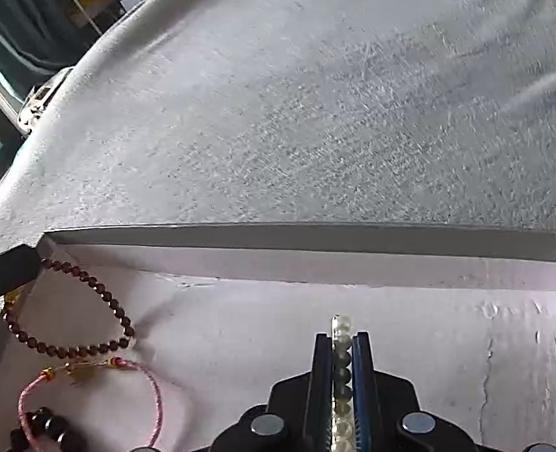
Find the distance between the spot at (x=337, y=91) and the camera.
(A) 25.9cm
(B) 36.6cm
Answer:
A
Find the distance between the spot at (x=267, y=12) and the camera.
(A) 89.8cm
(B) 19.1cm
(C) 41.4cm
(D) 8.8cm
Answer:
C
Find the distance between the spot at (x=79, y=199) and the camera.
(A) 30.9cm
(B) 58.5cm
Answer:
A
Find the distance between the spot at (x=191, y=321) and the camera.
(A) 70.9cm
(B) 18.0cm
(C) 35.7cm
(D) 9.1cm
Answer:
B
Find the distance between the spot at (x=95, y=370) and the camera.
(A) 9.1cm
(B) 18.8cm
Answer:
B
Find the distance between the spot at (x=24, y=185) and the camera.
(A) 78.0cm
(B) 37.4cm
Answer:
B
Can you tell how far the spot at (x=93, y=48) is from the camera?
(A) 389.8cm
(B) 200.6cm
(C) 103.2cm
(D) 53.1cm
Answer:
D
